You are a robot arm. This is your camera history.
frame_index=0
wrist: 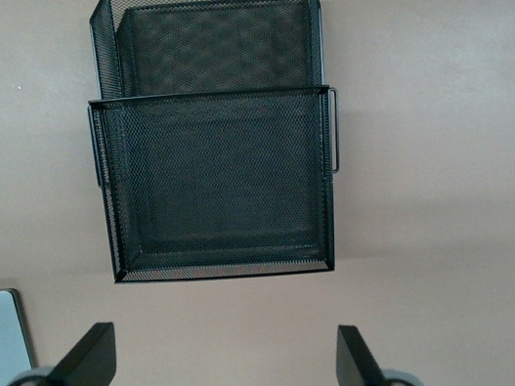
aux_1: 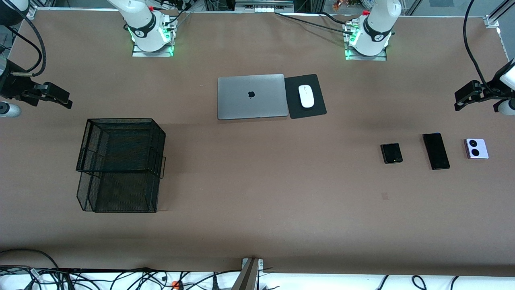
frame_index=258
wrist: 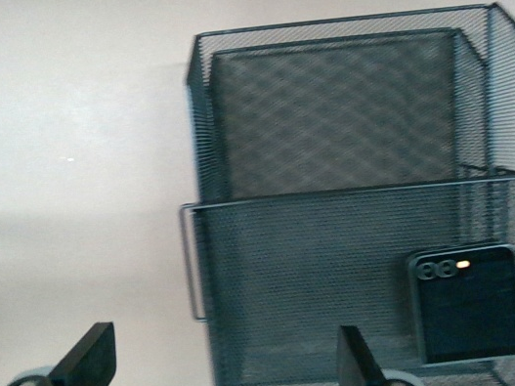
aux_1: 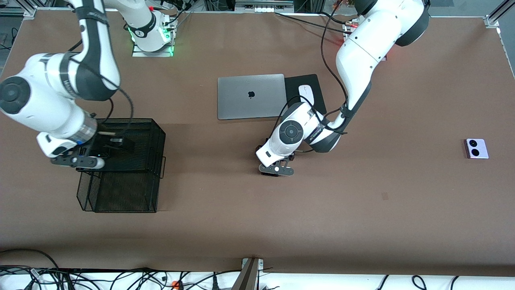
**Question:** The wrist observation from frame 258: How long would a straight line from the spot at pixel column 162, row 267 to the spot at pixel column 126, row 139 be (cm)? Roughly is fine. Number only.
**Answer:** 14

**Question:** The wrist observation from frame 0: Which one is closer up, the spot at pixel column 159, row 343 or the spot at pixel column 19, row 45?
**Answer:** spot at pixel column 19, row 45

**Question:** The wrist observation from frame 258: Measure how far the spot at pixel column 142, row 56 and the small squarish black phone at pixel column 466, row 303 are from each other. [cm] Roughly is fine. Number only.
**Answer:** 37

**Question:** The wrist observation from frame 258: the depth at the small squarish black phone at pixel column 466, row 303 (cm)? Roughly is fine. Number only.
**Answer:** 26

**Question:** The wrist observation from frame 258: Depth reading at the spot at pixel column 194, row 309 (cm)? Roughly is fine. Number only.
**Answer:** 38

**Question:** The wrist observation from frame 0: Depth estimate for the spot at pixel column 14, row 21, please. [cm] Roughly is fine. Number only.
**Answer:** 51

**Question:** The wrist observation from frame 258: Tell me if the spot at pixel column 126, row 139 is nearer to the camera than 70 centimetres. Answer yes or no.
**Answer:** Yes

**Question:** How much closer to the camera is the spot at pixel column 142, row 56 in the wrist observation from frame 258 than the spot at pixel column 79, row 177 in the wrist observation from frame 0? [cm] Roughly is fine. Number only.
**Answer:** 16

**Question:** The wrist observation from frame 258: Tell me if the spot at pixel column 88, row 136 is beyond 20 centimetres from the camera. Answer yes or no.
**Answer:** Yes

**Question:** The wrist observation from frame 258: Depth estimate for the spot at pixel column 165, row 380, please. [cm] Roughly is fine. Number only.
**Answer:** 43

